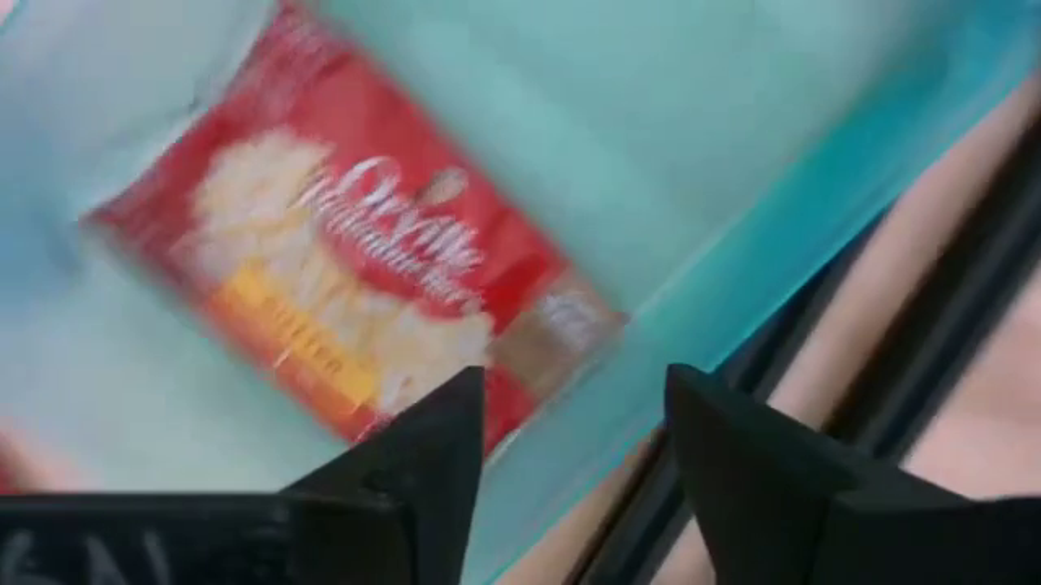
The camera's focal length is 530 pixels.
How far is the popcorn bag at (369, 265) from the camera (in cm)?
19.6
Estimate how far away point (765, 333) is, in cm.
20.5
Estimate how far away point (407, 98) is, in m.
0.189
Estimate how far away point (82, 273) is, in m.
0.199
